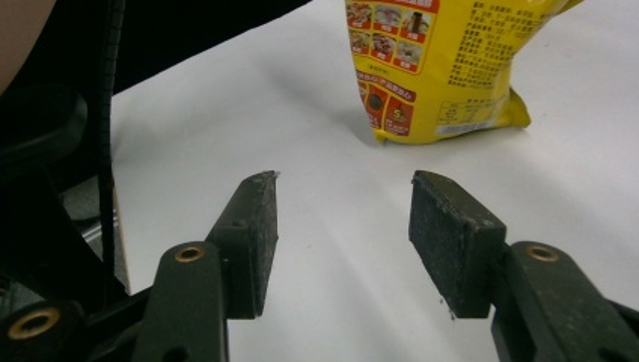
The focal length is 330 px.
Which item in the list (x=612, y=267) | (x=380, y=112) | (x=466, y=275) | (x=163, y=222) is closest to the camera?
(x=466, y=275)

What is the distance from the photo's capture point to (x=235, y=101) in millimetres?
294

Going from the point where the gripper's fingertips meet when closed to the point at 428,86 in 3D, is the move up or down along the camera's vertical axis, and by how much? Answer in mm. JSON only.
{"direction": "up", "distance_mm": 56}

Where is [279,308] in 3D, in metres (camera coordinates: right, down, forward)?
(-0.021, 0.068, 0.175)

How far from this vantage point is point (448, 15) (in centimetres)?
14.8

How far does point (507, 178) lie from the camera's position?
19.0cm

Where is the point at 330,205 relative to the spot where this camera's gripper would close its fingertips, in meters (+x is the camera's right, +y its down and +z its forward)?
(-0.001, 0.009, 0.094)

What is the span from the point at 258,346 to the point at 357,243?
7.5 cm

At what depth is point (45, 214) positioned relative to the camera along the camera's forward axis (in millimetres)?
258

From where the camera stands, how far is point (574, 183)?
0.179 meters

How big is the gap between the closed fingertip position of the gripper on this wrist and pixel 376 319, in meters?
0.080

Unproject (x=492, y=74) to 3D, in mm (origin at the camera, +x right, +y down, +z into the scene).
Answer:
(82, -50, 154)

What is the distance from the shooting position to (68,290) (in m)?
0.312

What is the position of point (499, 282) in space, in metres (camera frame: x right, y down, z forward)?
(0.039, 0.022, 0.069)

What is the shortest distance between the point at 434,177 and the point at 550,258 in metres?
0.040

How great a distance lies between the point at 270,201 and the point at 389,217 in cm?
10.9

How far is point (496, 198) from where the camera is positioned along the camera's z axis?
18.5 centimetres

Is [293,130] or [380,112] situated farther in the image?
[293,130]

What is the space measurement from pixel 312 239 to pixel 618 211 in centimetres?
16.0

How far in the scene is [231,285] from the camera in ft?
0.242

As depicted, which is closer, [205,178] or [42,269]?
[205,178]

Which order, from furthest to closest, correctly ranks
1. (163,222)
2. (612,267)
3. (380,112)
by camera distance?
(163,222) → (380,112) → (612,267)

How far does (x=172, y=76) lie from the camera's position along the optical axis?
0.345 meters

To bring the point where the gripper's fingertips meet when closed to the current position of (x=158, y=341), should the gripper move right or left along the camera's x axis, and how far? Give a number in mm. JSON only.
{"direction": "left", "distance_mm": 33}

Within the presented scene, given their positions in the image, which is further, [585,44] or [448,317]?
[585,44]

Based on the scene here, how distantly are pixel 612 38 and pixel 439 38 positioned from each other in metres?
0.183

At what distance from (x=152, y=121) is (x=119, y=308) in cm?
27.8
